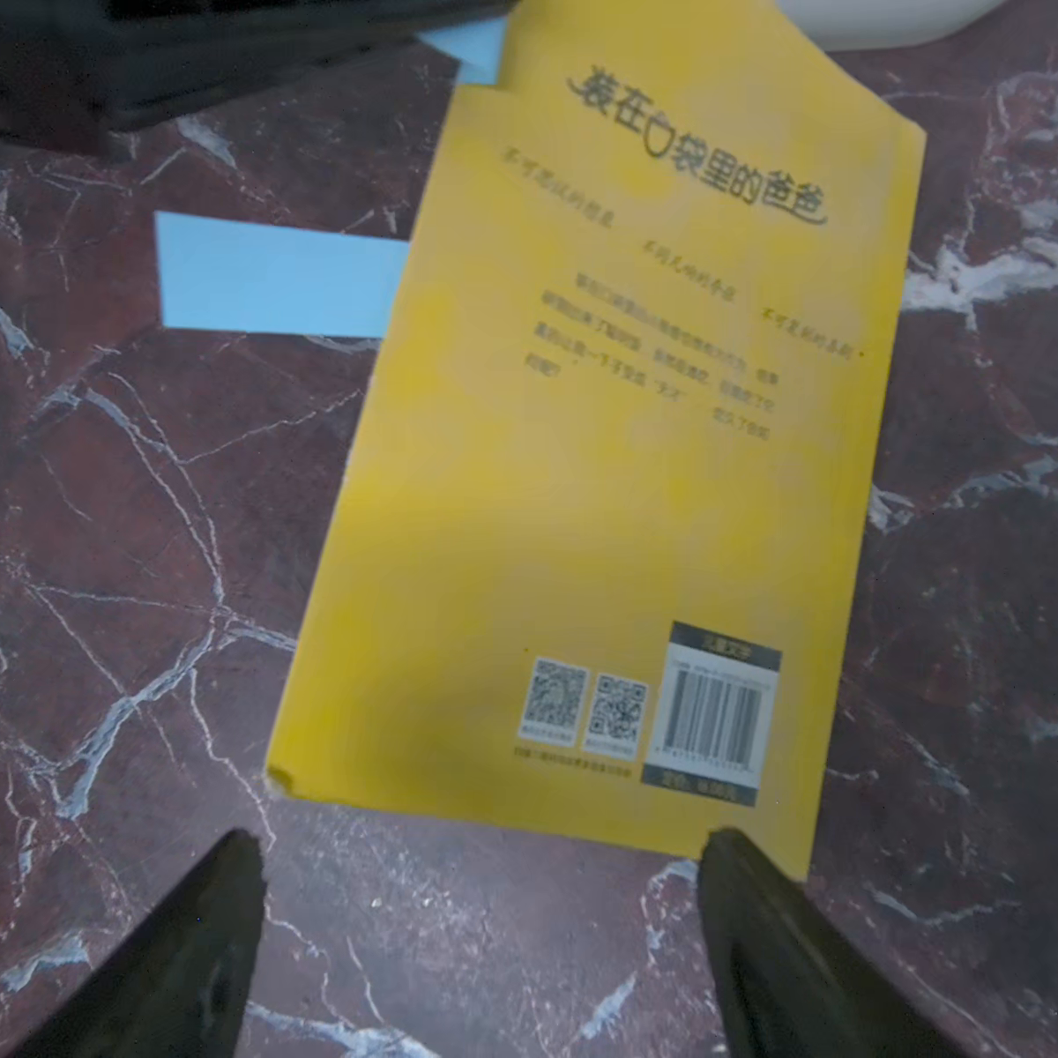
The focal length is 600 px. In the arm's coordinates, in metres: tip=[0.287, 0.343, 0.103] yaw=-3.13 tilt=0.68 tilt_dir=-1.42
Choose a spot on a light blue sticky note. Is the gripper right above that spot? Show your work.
Light blue sticky note: pixel (472, 41)
Going straight down, the gripper lands at: (500, 801)
Offset right in the picture ≈ -0.003 m
Offset up in the picture ≈ 0.142 m
Picture right, in the arm's axes = (cos(yaw), sin(yaw)) = (cos(-3.13), sin(-3.13)) = (-1.000, -0.012)
Picture up, in the arm's axes = (-sin(yaw), cos(yaw)) = (0.012, -1.000)
Move = offset right · picture right + offset up · picture up = -0.003 · (-1.000, -0.012) + 0.142 · (0.012, -1.000) = (0.005, -0.142) m
Target = tip + move = (0.287, 0.343) + (0.005, -0.142) = (0.292, 0.201) m
Length of the move = √(0.005² + (-0.142)²) = 0.142 m
Lined up (within 0.02 m)? 0.142 ≥ 0.02, so no
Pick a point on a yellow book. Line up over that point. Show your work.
Yellow book: pixel (572, 641)
Going straight down, the gripper lands at: (500, 801)
Offset right in the picture ≈ 0.016 m
Offset up in the picture ≈ 0.033 m
Picture right, in the arm's axes = (cos(yaw), sin(yaw)) = (cos(-3.13), sin(-3.13)) = (-1.000, -0.012)
Picture up, in the arm's axes = (-sin(yaw), cos(yaw)) = (0.012, -1.000)
Move = offset right · picture right + offset up · picture up = 0.016 · (-1.000, -0.012) + 0.033 · (0.012, -1.000) = (-0.016, -0.033) m
Target = tip + move = (0.287, 0.343) + (-0.016, -0.033) = (0.271, 0.310) m
Length of the move = √((-0.016)² + (-0.033)²) = 0.037 m
Lined up to begin with (within 0.02 m)? 0.037 ≥ 0.02, so no
